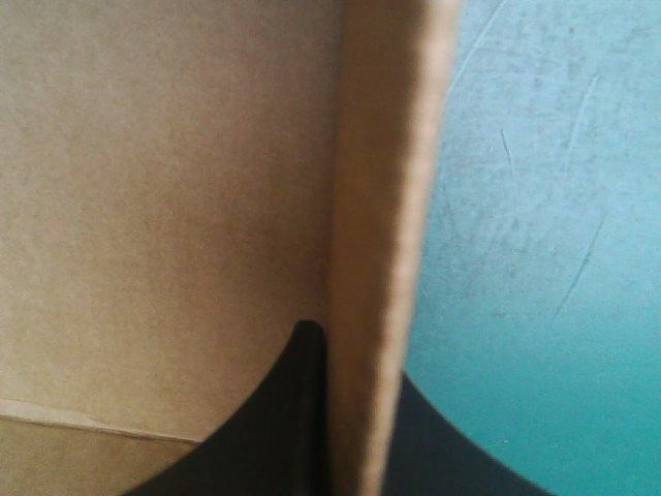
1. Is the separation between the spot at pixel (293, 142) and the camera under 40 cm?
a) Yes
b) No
a
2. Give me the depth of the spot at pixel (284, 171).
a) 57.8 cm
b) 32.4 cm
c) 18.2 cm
c
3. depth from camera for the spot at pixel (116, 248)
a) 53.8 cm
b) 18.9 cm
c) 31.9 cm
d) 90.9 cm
b
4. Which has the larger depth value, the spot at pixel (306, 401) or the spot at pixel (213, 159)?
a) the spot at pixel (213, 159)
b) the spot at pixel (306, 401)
a
